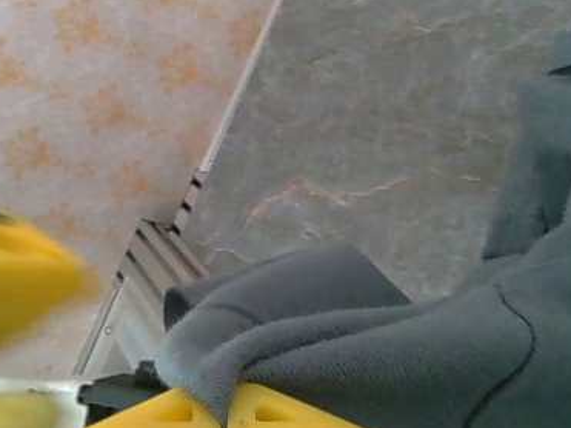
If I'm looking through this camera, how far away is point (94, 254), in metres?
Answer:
roughly 0.701 metres
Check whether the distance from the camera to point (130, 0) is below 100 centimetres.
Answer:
yes
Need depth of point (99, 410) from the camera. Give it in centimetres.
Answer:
roughly 37.2 centimetres
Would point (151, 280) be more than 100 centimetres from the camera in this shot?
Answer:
no
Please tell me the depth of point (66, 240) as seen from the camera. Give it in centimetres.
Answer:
roughly 67.4 centimetres
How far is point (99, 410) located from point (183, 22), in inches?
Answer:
roughly 16.9 inches
